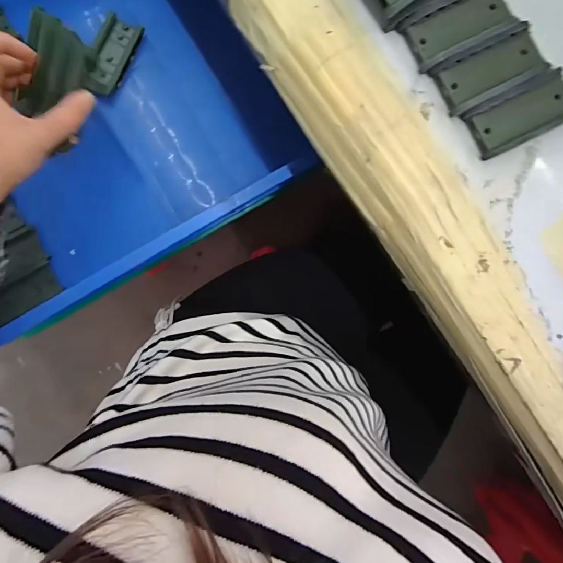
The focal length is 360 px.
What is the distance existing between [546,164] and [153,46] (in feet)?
1.481

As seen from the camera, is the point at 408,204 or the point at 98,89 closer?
the point at 408,204

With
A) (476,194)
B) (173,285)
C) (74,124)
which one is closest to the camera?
(74,124)

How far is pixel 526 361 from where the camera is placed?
322mm

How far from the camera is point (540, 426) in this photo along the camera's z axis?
0.329m

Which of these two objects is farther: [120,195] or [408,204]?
[120,195]

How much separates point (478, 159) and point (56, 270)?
44.5 cm

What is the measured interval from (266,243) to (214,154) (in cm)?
62.6

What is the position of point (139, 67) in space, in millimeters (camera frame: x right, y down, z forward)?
(-178, -269, 401)

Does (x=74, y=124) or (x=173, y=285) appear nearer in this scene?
(x=74, y=124)

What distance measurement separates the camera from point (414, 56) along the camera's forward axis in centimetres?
28.3

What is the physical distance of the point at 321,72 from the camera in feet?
0.876

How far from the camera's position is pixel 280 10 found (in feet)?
0.857

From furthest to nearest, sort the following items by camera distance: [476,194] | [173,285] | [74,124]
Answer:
[173,285], [476,194], [74,124]

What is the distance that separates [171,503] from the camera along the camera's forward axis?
0.144m

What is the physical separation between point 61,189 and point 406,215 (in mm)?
378

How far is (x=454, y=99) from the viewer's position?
281 mm

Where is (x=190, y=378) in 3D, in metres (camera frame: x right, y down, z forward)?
(-0.085, 0.085, 0.336)

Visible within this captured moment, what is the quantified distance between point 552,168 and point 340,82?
217mm

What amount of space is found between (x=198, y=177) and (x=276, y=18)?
21.1 cm

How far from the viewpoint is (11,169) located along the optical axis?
254 mm

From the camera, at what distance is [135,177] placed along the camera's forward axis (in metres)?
0.414

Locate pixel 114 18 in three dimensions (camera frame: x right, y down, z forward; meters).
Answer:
(-0.205, -0.322, 0.381)
